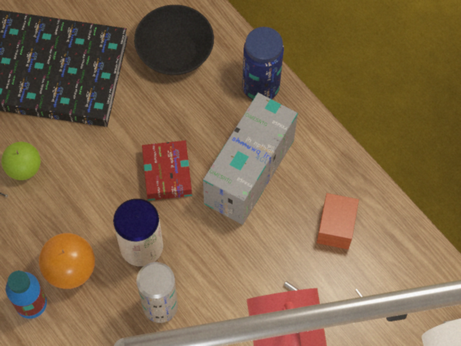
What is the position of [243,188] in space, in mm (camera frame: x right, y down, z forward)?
(19, 23, 1603)

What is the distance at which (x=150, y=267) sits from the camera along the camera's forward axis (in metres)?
1.520

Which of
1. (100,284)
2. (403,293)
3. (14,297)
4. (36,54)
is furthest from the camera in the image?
(36,54)

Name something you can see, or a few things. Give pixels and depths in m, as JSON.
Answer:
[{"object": "box", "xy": [249, 158], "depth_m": 1.622}]

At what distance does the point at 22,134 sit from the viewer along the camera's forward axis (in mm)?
1747

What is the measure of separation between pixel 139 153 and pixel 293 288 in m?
0.329

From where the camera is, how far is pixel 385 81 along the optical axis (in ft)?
8.271

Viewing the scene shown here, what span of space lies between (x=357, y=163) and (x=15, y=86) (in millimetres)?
561

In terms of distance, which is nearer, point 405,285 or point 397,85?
point 405,285

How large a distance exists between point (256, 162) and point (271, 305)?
45.0cm

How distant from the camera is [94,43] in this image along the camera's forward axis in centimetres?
178.2

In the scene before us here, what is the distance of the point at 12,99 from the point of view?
1741 mm

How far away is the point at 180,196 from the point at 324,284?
26.2 centimetres

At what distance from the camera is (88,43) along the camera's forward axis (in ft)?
5.846

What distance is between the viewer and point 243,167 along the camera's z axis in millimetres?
1617

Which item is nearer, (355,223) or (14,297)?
(14,297)

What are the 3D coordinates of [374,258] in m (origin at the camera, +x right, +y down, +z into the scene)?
(0.220, 0.131, 1.669)

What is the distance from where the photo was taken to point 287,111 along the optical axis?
1.654 m
